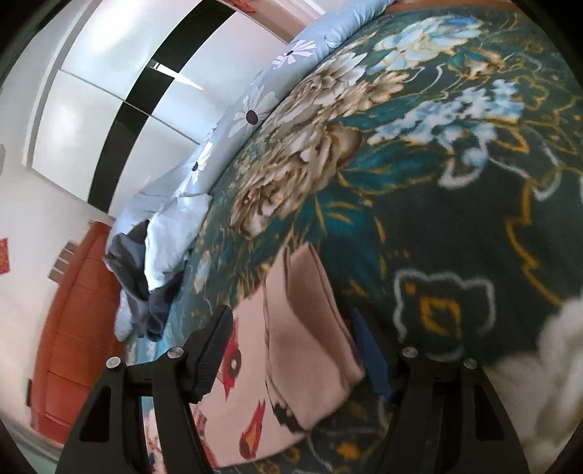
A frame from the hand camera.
farther from viewpoint point [252, 147] vs point [427, 206] - point [252, 147]
farther from lens, point [178, 423] or point [267, 228] - point [267, 228]
distance camera to point [413, 340] - 84 mm
point [410, 133]/point [444, 132] farther from lens - point [410, 133]
range point [427, 206] to point [178, 423] - 142 mm
